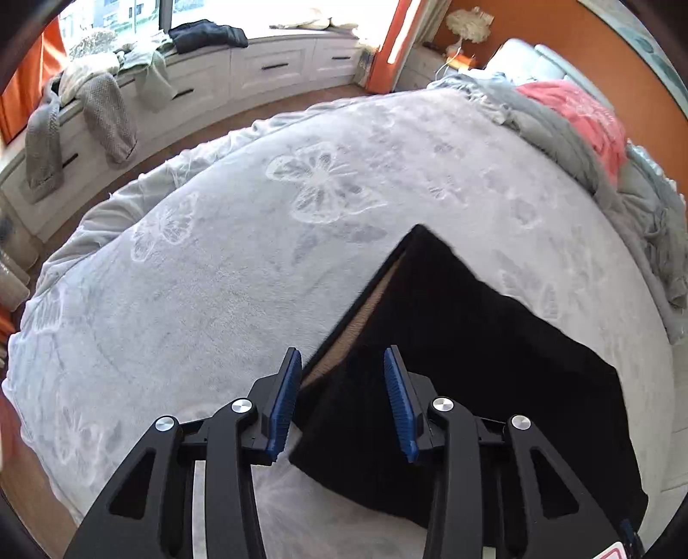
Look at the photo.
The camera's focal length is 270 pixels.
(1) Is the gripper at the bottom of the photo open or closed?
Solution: The gripper is open, with a gap between its fingers.
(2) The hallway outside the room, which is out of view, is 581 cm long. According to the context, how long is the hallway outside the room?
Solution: The hallway is 581 cm long.
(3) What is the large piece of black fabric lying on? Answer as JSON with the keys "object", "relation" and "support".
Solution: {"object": "black fabric", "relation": "on", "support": "bed"}
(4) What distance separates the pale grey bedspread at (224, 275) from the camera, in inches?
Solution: 6.8 inches
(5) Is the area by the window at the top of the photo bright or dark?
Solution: The area by the window is very bright.
